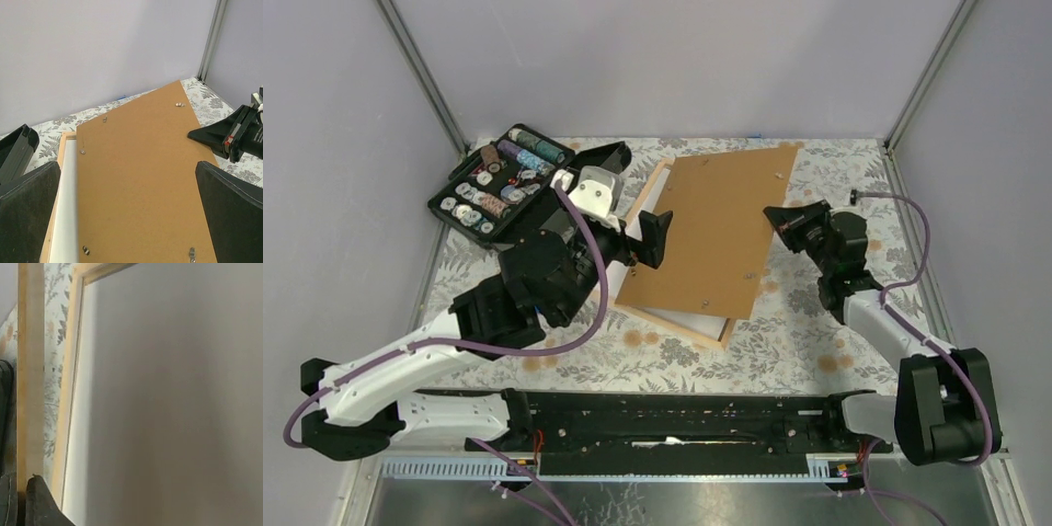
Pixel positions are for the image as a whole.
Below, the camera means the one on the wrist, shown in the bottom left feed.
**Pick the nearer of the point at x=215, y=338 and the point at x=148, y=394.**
The point at x=215, y=338.

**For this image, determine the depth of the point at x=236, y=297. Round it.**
13 inches.

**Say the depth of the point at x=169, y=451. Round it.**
15 inches.

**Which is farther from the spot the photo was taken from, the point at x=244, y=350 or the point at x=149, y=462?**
The point at x=149, y=462.

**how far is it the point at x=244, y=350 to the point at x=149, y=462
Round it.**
5 inches.

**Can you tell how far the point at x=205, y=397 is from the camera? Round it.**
14 inches.

